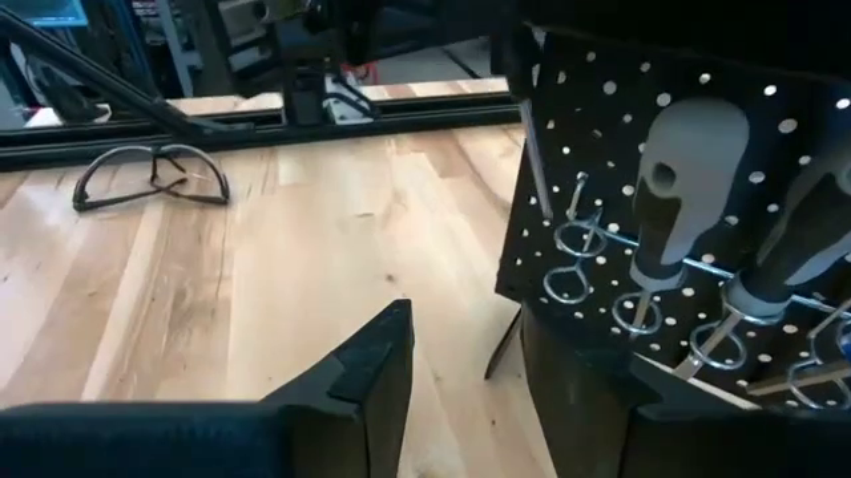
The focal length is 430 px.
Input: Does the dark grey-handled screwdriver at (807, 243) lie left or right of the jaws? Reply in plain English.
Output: Confirmed: right.
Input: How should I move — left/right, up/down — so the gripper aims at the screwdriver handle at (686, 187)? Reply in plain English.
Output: Move 8.6 cm right and 1.9 cm up to align with the screwdriver handle at (686, 187).
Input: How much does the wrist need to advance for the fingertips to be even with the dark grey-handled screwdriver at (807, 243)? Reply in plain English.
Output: 5.1 cm.
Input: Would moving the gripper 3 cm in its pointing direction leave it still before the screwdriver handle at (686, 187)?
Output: Yes.
